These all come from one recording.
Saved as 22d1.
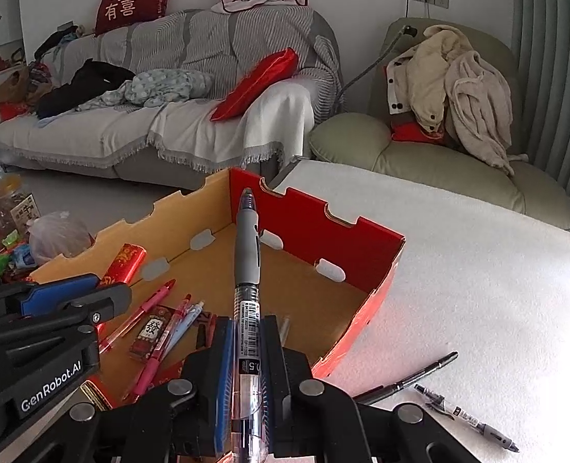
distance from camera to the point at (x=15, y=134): 4.9 feet
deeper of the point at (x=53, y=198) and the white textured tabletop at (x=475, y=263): The point at (x=53, y=198)
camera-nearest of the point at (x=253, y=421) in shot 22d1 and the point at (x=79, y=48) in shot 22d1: The point at (x=253, y=421) in shot 22d1
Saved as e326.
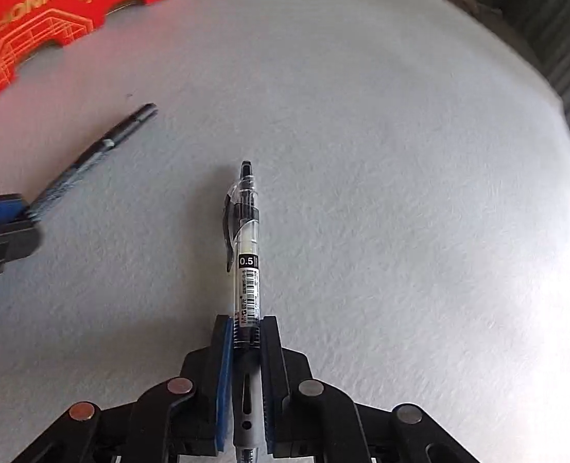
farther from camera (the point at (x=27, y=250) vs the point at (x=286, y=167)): The point at (x=286, y=167)
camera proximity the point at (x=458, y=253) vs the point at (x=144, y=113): The point at (x=144, y=113)
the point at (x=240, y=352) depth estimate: 0.4 feet
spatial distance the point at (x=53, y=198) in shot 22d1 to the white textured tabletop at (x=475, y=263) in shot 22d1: 6.1 feet
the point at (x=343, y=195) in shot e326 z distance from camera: 0.5 feet
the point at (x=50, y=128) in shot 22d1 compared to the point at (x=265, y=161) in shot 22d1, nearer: The point at (x=265, y=161) in shot 22d1
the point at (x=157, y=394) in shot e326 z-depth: 0.2 feet
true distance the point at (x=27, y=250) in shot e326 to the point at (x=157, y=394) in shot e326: 0.3 feet
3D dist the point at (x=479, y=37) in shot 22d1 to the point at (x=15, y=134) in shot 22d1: 9.2 feet
